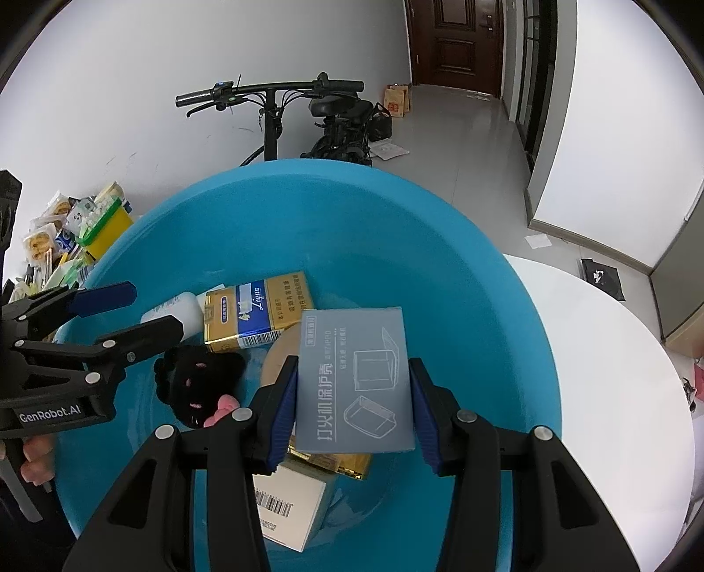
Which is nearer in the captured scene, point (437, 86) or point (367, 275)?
point (367, 275)

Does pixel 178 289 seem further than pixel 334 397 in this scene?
Yes

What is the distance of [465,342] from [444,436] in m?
0.07

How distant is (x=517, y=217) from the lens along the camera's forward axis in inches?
49.64

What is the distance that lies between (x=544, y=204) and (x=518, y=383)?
1416 millimetres

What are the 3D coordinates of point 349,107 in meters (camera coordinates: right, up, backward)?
(-0.005, 0.755, -0.904)

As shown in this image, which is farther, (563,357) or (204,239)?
(204,239)

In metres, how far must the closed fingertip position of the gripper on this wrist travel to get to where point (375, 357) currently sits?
0.03

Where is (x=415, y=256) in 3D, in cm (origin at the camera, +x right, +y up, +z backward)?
(3.8, 2.2, -15.3)

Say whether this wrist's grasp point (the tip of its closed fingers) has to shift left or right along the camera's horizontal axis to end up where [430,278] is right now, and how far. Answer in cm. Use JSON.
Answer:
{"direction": "right", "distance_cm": 4.3}

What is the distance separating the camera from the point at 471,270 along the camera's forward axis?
119 millimetres

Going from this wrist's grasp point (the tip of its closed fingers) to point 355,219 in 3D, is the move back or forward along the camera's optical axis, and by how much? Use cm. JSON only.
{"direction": "forward", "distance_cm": 4.8}

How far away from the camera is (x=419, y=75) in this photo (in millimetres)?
2671

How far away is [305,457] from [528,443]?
0.413 ft

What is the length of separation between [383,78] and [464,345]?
2.83m

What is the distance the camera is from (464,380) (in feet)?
0.39

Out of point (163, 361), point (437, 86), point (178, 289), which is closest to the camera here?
point (163, 361)

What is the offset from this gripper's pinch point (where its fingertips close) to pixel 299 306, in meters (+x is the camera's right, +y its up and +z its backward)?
(-0.041, 0.027, -0.076)

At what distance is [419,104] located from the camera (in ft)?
7.51

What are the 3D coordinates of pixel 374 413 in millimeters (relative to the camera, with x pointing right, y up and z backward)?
(9, -46, -97)

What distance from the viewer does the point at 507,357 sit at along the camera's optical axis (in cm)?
9.6

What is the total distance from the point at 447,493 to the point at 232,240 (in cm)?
24.3

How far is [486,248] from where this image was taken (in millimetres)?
122

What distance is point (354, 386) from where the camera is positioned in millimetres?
103

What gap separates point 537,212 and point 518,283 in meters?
1.41

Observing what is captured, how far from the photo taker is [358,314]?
119 mm

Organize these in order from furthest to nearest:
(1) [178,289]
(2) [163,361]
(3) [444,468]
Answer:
(1) [178,289] → (2) [163,361] → (3) [444,468]
